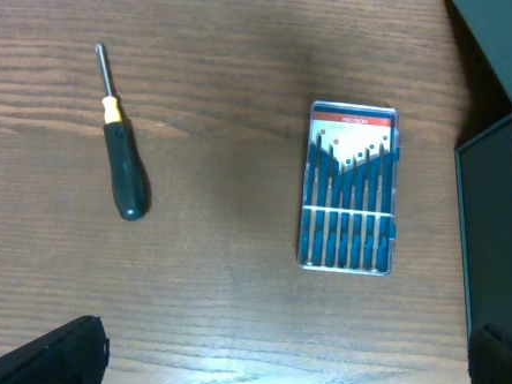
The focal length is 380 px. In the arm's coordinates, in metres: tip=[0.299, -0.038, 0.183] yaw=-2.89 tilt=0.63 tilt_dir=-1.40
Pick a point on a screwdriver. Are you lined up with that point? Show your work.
Screwdriver: pixel (128, 173)
Where the gripper would land if lowered vertically: (273, 295)
Offset right in the image ≈ -0.110 m
Offset up in the image ≈ 0.088 m
Image right, in the arm's axes = (cos(yaw), sin(yaw)) = (cos(-2.89), sin(-2.89)) = (-0.969, -0.249)
Image up, in the arm's axes = (-sin(yaw), cos(yaw)) = (0.249, -0.969)
Move = offset right * image right + offset up * image up = -0.110 * (-0.969, -0.249) + 0.088 * (0.249, -0.969) = (0.129, -0.058) m
Goal = tip + move = (0.299, -0.038) + (0.129, -0.058) = (0.428, -0.096) m
Length of the move = sqrt(0.129^2 + (-0.058)^2) = 0.141 m
Lined up (within 0.02 m)? 0.141 >= 0.02, so no
